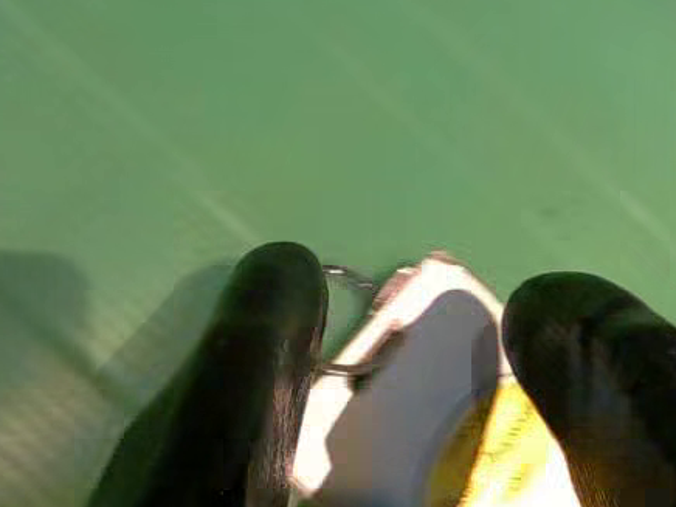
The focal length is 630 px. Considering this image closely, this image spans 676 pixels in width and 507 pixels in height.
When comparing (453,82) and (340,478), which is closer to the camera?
(340,478)

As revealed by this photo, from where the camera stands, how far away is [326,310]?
0.362ft

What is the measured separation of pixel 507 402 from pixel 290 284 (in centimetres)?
4.5

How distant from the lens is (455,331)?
0.371ft

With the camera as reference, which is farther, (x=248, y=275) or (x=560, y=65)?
(x=560, y=65)

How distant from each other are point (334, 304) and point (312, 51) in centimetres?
5.6

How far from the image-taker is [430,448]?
10.4 centimetres

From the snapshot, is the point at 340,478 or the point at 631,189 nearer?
the point at 340,478

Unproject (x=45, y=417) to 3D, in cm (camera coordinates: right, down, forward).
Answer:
(-4.7, 2.7, 10.4)

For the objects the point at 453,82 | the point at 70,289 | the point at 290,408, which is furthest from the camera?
the point at 453,82

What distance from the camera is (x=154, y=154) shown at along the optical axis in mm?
120

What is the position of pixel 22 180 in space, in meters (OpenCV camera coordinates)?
(-0.056, -0.013, 0.114)

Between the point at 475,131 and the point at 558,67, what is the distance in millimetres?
33

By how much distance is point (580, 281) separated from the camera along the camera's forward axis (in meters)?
0.10

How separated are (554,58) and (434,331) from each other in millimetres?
83

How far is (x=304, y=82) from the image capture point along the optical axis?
0.434ft

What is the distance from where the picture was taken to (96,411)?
0.11m

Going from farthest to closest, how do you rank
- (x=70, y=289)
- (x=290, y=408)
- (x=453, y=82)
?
(x=453, y=82) > (x=70, y=289) > (x=290, y=408)

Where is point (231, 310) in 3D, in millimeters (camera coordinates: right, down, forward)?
(-15, 8, 90)

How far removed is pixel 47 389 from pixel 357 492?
53 millimetres

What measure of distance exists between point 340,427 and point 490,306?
1.49 inches

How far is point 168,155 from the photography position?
121 millimetres

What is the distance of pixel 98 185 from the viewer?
11.6cm
